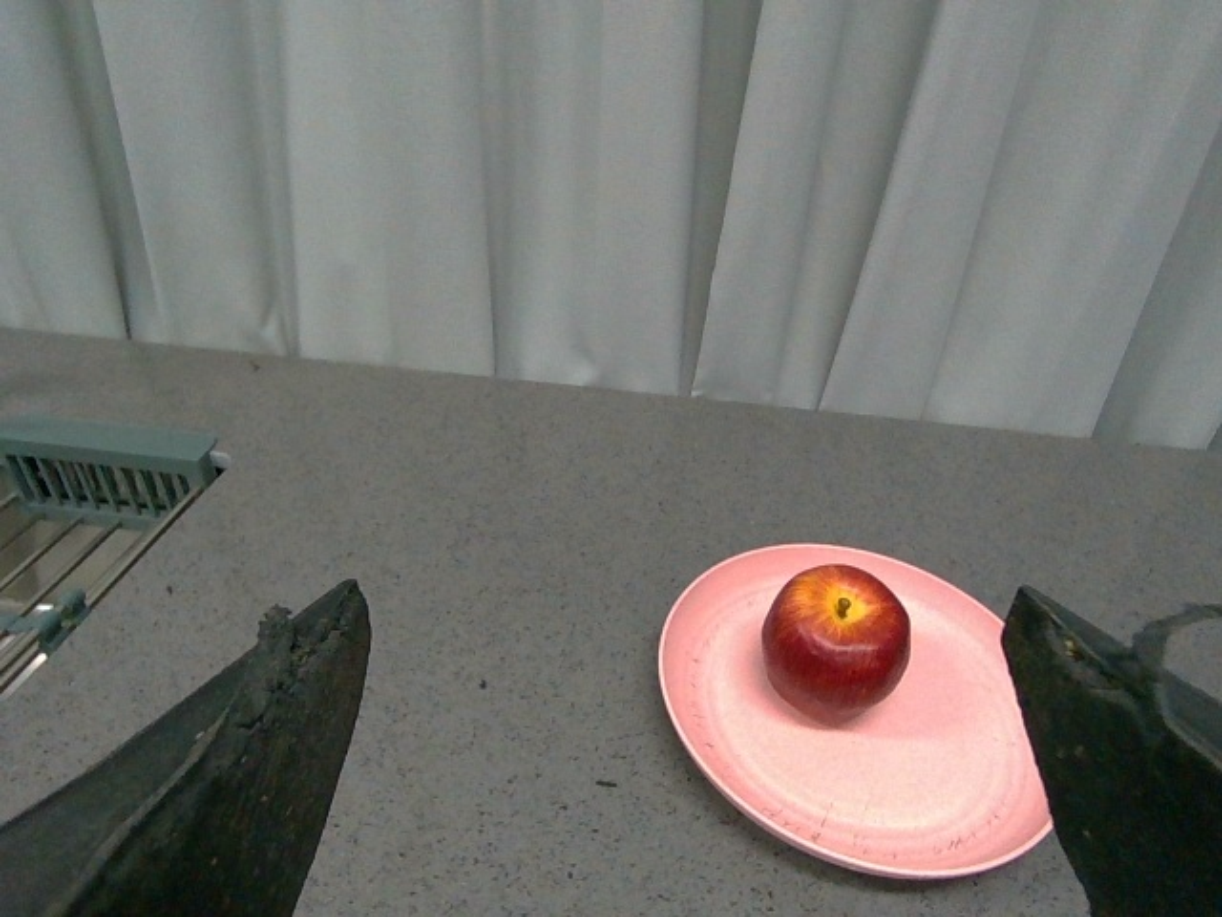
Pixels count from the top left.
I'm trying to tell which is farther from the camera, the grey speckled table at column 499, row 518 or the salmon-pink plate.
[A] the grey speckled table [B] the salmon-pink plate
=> A
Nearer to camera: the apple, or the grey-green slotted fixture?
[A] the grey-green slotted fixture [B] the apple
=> B
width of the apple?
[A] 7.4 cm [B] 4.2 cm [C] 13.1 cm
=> A
